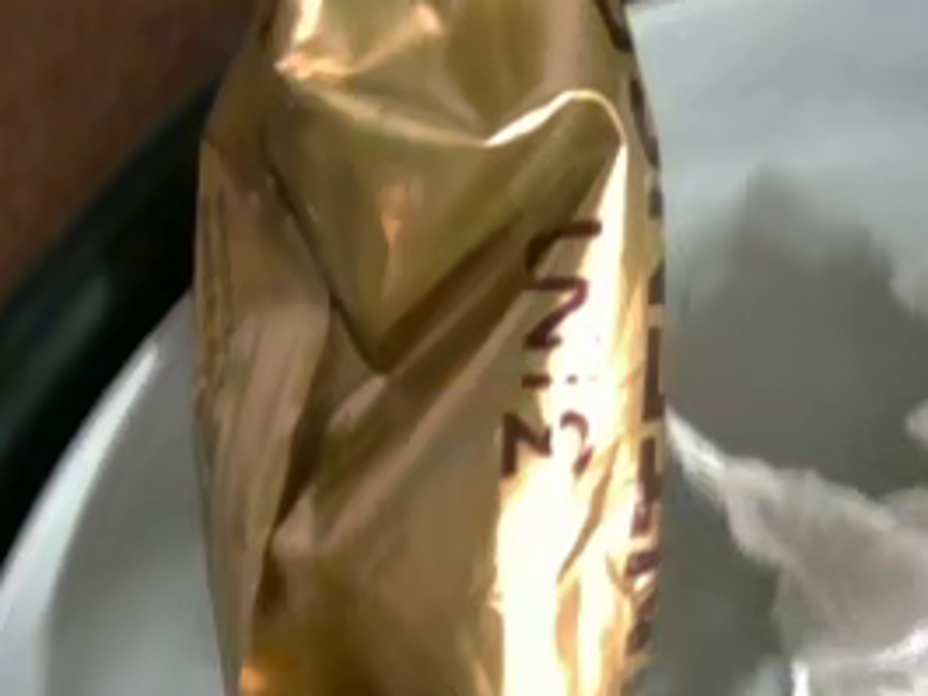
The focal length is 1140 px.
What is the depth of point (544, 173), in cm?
8.2
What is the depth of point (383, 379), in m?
0.083
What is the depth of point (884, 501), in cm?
11.7
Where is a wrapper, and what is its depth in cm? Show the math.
Location: (428, 155)
Edge pixels: (203, 460), (659, 452)
Apparent span = √((659 − 203)² + (460 − 452)²) = 456 px
Actual span ≈ 3.4 cm
Depth = focal length × actual span ÷ apparent span = 1140 × 3.4 ÷ 456 = 8.5 cm
